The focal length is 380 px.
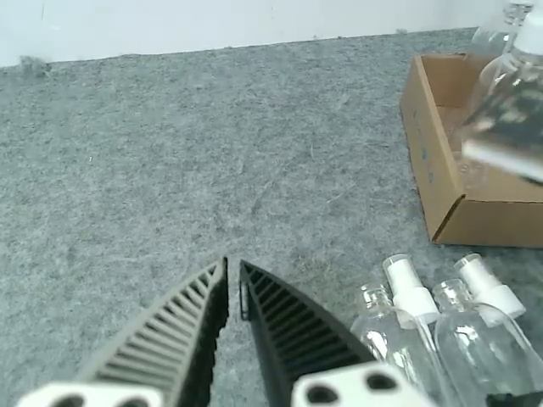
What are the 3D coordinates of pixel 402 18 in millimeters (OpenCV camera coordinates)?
(172, -245, 499)

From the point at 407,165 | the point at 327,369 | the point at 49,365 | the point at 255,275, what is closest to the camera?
the point at 327,369

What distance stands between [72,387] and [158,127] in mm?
350

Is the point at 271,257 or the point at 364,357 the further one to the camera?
the point at 271,257

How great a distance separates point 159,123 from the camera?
39.7 centimetres

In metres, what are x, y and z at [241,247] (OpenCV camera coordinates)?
(-0.023, 0.032, 0.303)

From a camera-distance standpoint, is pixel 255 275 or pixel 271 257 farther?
pixel 271 257

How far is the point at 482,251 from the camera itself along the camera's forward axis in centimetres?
28.6

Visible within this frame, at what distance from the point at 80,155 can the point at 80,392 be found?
348mm

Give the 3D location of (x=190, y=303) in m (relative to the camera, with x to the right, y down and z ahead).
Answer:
(-0.021, 0.025, 0.101)

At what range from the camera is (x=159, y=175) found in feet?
1.164

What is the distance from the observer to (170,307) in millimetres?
99

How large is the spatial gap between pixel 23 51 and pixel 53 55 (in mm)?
35

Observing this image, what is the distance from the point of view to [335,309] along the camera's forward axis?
268 millimetres

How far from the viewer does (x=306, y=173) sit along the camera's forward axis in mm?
351

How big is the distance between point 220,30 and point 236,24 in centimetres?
2.2

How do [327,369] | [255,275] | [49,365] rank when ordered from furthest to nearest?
[49,365] → [255,275] → [327,369]

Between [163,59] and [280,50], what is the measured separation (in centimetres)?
14.1

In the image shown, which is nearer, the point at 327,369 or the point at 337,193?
the point at 327,369

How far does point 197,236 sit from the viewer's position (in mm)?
313

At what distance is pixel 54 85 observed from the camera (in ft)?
1.448

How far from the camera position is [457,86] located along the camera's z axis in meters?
0.385

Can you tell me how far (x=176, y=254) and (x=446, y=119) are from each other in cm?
29.6
